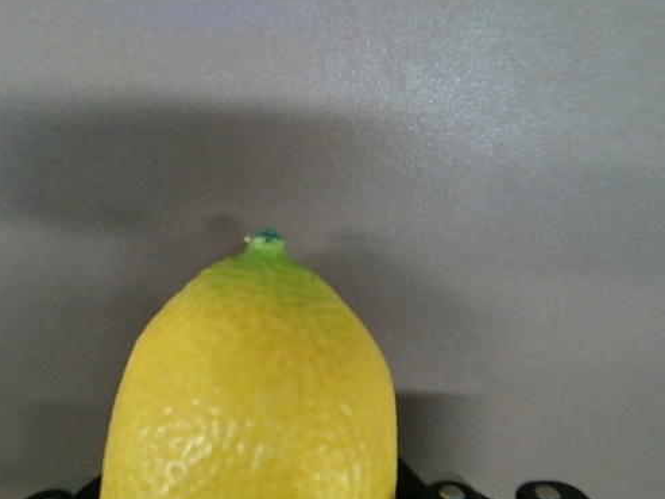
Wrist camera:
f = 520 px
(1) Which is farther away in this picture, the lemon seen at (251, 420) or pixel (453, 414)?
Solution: Pixel (453, 414).
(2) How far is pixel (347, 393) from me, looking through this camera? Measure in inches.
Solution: 3.9 inches.
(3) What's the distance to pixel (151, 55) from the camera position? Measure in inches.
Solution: 5.2 inches.
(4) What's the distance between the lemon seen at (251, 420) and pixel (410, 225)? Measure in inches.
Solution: 2.9 inches.
